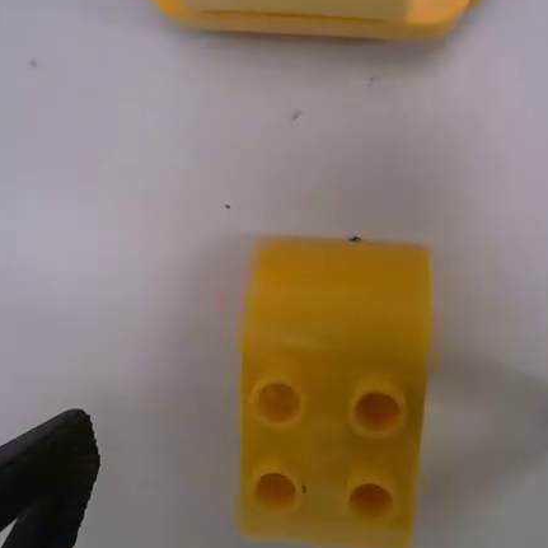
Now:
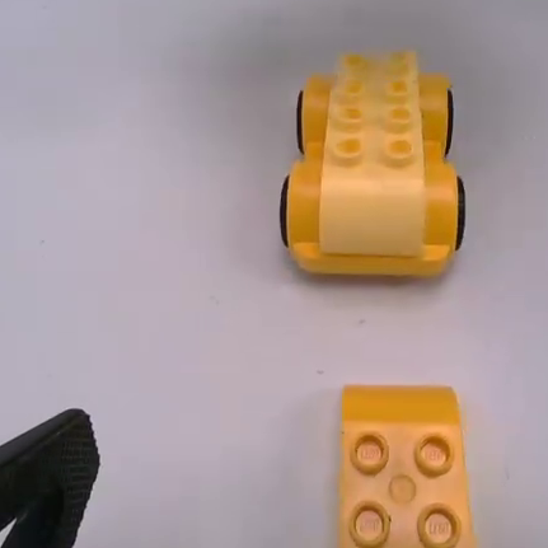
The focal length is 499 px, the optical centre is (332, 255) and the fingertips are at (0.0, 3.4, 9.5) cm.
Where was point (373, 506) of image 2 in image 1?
[283, 476]
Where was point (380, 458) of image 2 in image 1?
[297, 405]
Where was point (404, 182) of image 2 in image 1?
out of view
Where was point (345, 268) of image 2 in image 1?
[254, 29]
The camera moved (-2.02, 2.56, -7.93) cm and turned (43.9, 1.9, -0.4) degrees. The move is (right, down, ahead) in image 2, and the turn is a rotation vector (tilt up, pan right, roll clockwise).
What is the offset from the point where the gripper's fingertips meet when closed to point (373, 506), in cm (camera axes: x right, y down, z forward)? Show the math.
Same point in image 1: (283, 476)
Lens distortion: small
Corrected for the turn = (283, 476) rotated by (-43.9, -1.9, 0.4) degrees = (176, 1484)
Disparity in y = 1484 - 506 = 978 px
Pixels from centre = 1484 - 255 = 1229 px
Depth = (focal length * move down - pixels from centre * move ahead) / disparity = (499 * 2.56 - 1229 * (-7.93)) / 978 = (1277.44 - (-9745.97)) / 978 = 11023.41 / 978 = 11.3 cm
Right of the camera = (x - centre x) * depth / focal length = (373 - 332) * 11.3 / 499 = 0.9 cm
Down from the camera = (y - centre y) * depth / focal length = (506 - 255) * 11.3 / 499 = 5.7 cm
Offset = (right, down, depth) - fingertips = (0.9, 5.7, 11.3) - (0.0, 3.4, 9.5) = (0.9, 2.3, 1.8) cm
Would closing now pinch that exact spot? no
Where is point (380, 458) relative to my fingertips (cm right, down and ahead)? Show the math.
Same point in image 1: (297, 405)
Lens distortion: small
Corrected for the turn = (297, 405) rotated by (-43.9, -1.9, 0.4) degrees = (233, 1144)
Disparity in y = 1144 - 458 = 686 px
Pixels from centre = 1144 - 255 = 889 px
Depth = (focal length * move down - pixels from centre * move ahead) / disparity = (499 * 2.56 - 889 * (-7.93)) / 686 = (1277.44 - (-7049.77)) / 686 = 8327.21 / 686 = 12.1 cm
Right of the camera = (x - centre x) * depth / focal length = (380 - 332) * 12.1 / 499 = 1.2 cm
Down from the camera = (y - centre y) * depth / focal length = (458 - 255) * 12.1 / 499 = 4.9 cm
Offset = (right, down, depth) - fingertips = (1.2, 4.9, 12.1) - (0.0, 3.4, 9.5) = (1.2, 1.5, 2.6) cm
Would closing now pinch that exact spot? no
